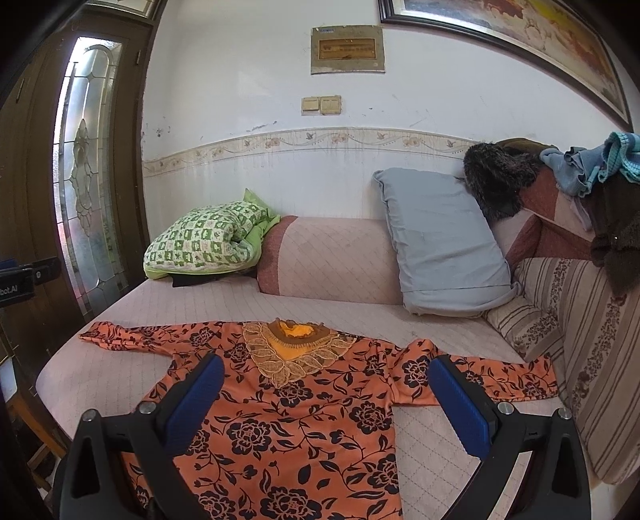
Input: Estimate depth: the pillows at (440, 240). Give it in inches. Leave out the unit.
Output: 26.4
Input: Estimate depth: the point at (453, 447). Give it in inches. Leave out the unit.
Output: 12.0
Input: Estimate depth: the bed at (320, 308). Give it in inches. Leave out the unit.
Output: 30.2
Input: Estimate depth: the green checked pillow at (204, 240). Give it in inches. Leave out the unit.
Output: 28.8
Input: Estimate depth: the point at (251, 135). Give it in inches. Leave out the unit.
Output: 38.9
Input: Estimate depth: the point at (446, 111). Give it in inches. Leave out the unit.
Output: 30.7
